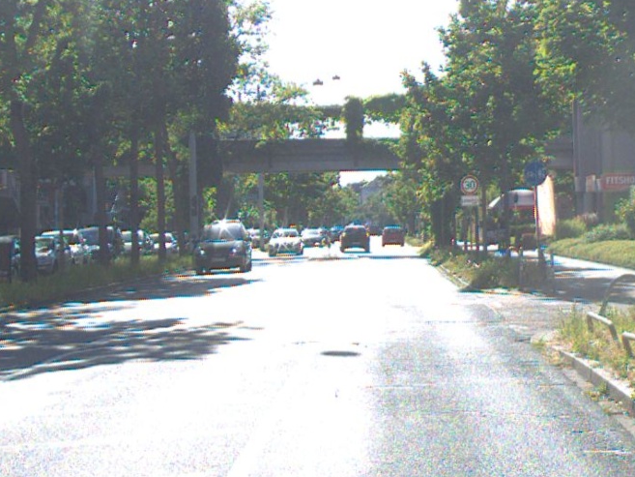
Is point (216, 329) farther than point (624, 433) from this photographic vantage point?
Yes

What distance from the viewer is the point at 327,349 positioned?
19.3 metres

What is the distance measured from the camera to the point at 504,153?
40.6 m

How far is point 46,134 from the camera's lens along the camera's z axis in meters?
45.8

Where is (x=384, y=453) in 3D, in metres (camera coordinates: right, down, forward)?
(0.47, 1.42, 10.86)

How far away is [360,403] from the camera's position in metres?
13.8

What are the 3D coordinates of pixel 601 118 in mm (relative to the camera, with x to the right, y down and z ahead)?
(3088, -1243, 16789)

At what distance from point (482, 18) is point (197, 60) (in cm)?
1734

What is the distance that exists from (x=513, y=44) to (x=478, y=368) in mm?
23175

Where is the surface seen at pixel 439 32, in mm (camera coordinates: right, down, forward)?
(3668, -5929, 46931)

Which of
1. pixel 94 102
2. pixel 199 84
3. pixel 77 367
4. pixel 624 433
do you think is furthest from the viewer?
pixel 199 84

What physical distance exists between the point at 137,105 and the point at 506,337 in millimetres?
35644

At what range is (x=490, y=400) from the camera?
13930 mm

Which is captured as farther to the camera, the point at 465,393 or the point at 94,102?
the point at 94,102

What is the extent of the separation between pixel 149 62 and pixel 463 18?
43.9 ft

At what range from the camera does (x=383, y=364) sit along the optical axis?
56.9 feet

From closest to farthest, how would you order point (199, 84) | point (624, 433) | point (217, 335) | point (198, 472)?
1. point (198, 472)
2. point (624, 433)
3. point (217, 335)
4. point (199, 84)

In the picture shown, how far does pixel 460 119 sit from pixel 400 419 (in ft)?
109

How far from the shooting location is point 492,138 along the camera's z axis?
133 ft

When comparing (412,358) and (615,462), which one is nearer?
(615,462)

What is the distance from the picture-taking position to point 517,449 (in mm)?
11136

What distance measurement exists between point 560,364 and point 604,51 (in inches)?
134

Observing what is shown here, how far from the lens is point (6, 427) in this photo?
1230 cm
